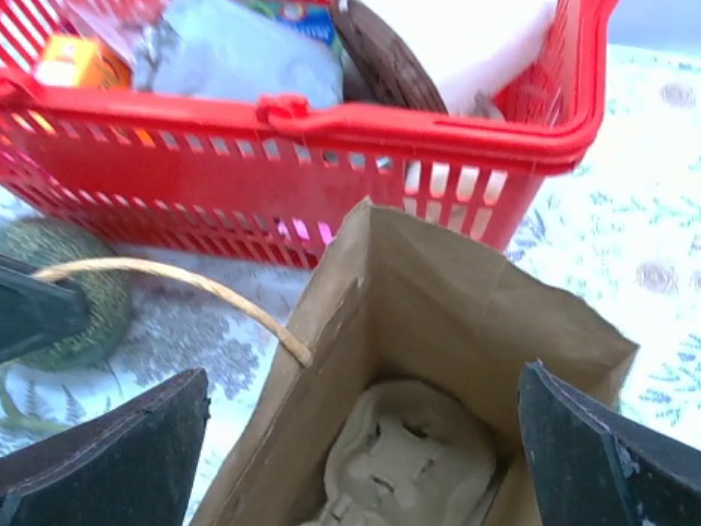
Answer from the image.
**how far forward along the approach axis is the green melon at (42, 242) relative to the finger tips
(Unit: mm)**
218

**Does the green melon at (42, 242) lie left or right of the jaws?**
left

